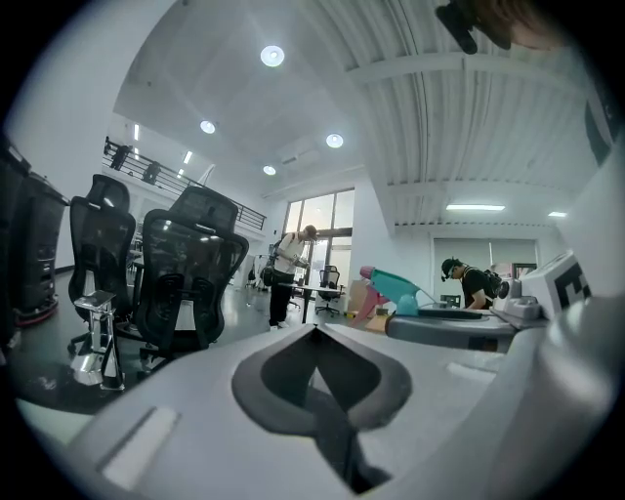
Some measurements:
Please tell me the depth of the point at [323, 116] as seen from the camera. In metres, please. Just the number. 3.31
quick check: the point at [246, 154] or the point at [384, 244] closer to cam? point at [384, 244]
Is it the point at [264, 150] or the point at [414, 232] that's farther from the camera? point at [264, 150]
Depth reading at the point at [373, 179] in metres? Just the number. 1.94
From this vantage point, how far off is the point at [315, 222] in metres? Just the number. 5.71
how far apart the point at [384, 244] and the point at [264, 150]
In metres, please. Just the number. 5.44
